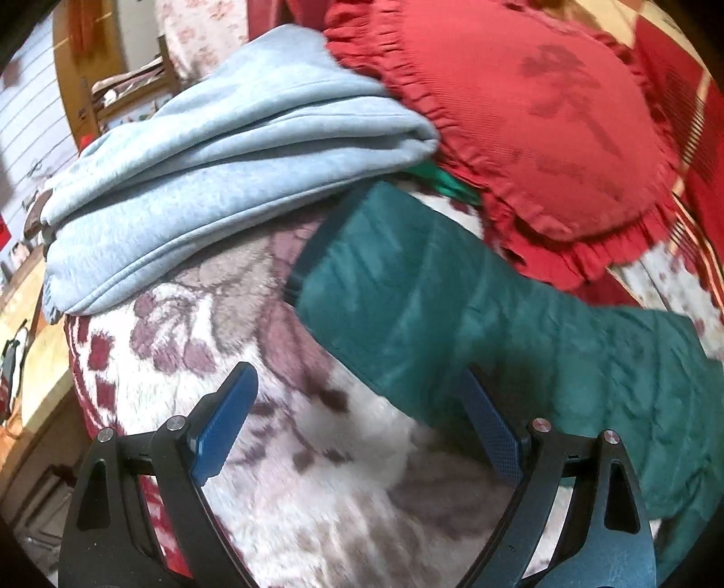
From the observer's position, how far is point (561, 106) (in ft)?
0.49

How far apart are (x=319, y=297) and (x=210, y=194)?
92 mm

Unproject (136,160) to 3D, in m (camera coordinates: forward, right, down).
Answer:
(0.117, -0.138, -0.085)

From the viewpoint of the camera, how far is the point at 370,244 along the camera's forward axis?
5.99 inches

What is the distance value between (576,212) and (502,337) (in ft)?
0.47

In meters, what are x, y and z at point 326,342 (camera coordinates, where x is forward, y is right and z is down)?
(0.145, -0.017, 0.024)

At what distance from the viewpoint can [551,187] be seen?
0.594 feet

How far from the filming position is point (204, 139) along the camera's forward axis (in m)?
0.14

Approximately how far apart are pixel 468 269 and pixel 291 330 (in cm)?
12.1

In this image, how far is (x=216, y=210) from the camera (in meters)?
0.14

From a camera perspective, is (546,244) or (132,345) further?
(546,244)

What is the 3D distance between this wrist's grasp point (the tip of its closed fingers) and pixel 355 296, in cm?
3.7

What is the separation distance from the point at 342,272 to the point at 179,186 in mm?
120

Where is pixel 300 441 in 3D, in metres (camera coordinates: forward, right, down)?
(0.149, -0.035, 0.087)

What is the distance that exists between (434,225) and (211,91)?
22.7cm

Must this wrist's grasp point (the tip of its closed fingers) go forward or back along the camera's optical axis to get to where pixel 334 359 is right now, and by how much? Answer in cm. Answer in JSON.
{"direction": "forward", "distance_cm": 3.1}

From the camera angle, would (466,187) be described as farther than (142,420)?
Yes

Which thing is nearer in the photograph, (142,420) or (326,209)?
(142,420)

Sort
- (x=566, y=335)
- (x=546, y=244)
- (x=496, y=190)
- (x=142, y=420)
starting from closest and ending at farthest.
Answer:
1. (x=142, y=420)
2. (x=566, y=335)
3. (x=496, y=190)
4. (x=546, y=244)

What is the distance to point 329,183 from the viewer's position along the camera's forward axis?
16.5cm

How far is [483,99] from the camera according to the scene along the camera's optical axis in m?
0.17

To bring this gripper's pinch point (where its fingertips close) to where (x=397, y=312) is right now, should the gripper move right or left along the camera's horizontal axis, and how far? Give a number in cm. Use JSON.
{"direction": "right", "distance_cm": 2.1}

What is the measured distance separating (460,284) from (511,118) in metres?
0.15

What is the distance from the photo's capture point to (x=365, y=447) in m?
0.16

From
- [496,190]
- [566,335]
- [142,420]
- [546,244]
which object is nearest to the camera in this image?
[142,420]

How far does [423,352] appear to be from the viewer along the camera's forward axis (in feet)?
0.51

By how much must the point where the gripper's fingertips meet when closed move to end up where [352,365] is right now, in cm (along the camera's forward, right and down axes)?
(1.9, -0.3, 0.3)
